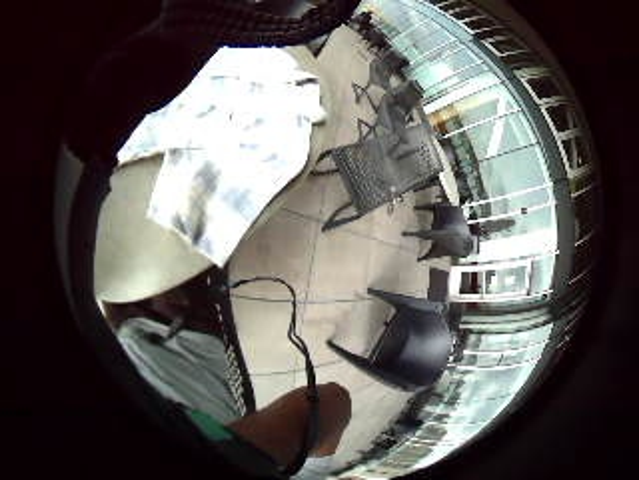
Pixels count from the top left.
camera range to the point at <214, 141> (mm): 175
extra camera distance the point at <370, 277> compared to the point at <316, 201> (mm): 222
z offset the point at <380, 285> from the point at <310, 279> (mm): 360
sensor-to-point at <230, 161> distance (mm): 186
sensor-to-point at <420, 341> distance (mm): 800
